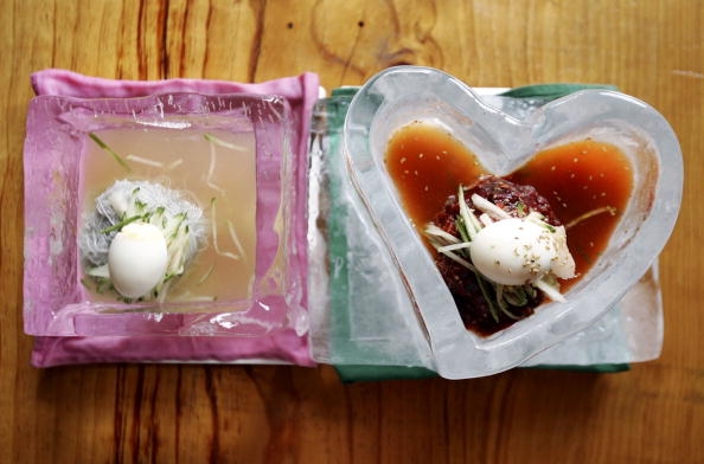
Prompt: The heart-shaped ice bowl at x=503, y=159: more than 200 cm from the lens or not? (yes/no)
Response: no

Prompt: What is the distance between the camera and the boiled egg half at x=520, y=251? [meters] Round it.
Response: 0.66 m

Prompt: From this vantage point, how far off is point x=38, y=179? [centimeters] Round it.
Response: 75 cm

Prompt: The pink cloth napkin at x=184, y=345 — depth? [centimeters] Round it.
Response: 78 cm

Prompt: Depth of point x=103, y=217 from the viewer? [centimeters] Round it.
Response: 74 cm

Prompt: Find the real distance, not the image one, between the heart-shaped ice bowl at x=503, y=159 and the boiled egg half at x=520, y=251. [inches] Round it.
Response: 3 in

